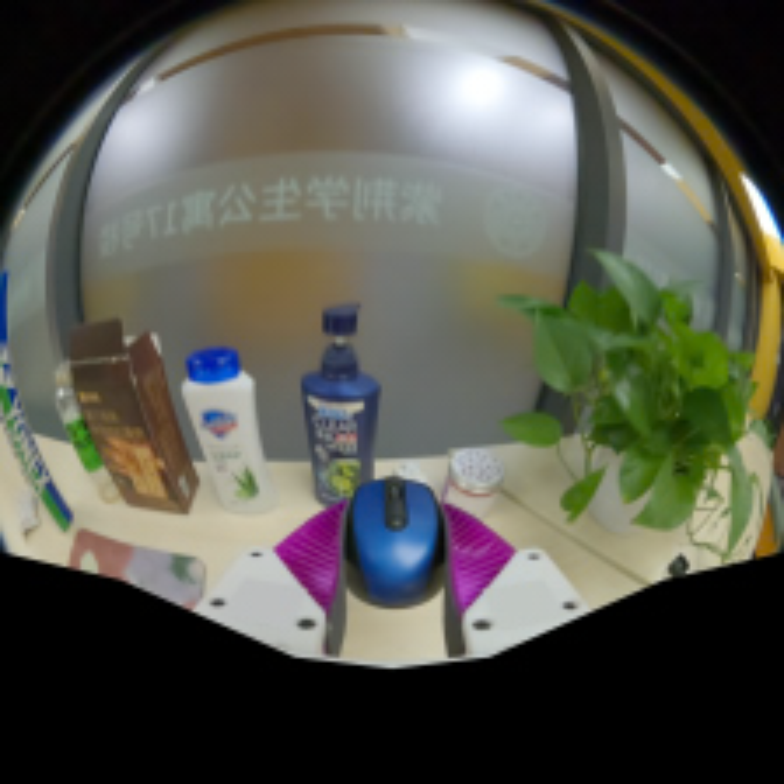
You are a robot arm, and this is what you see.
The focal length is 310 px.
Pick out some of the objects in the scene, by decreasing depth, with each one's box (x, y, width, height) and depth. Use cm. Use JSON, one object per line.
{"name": "small round container", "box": [441, 448, 63, 70], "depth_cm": 33.2}
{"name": "dark blue pump bottle", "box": [301, 304, 81, 200], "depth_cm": 28.2}
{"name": "white bottle", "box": [182, 346, 94, 168], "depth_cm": 25.4}

